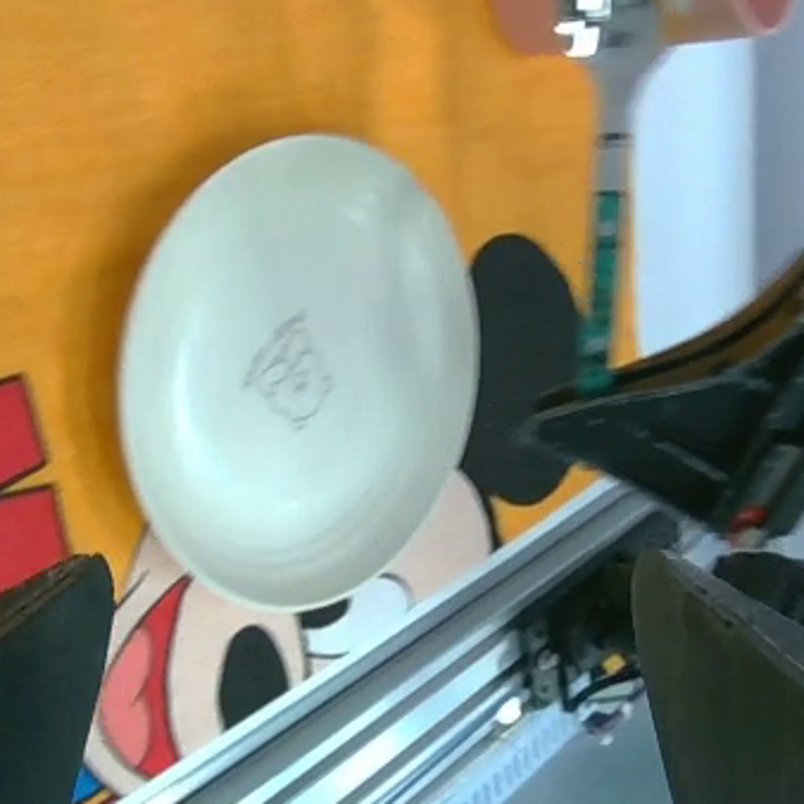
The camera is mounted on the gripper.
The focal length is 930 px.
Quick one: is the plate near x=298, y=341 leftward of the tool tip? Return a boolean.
true

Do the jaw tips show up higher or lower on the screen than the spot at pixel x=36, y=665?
The jaw tips are higher in the image.

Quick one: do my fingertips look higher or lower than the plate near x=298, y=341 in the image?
In the image, the fingertips appear lower than the plate near x=298, y=341.

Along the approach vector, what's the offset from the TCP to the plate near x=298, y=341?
0.218 metres from the fingertips.

